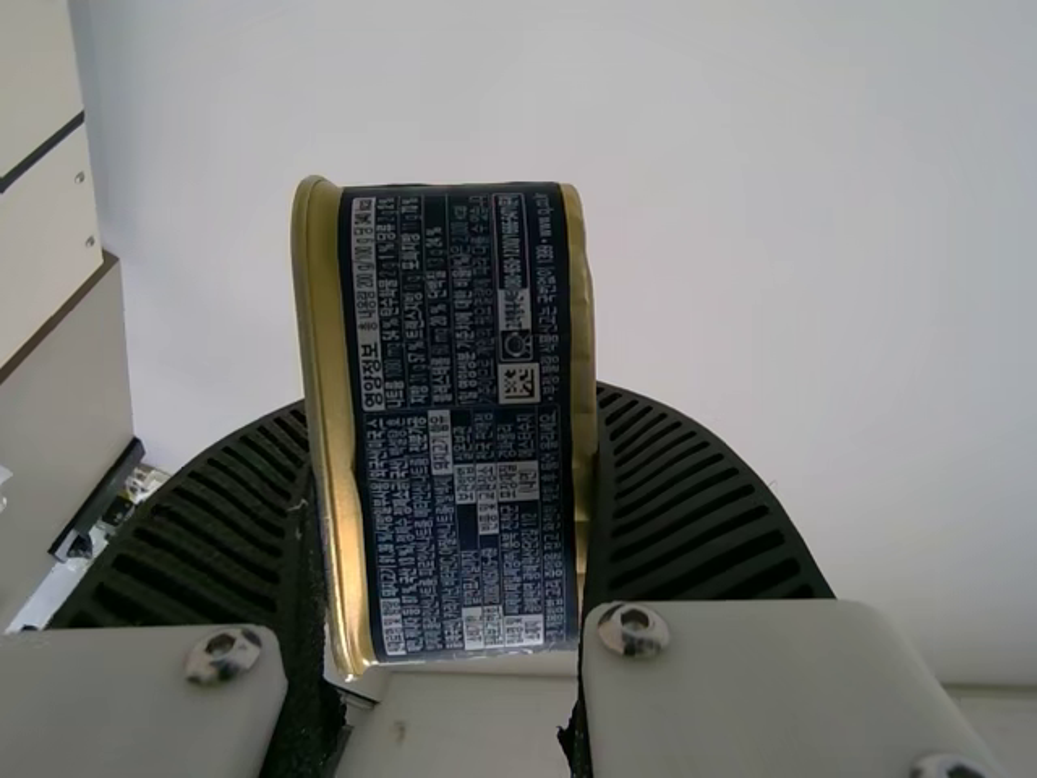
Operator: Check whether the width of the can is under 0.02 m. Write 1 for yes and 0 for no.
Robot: 0
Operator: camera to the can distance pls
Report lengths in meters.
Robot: 0.101
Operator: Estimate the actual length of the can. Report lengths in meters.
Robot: 0.080
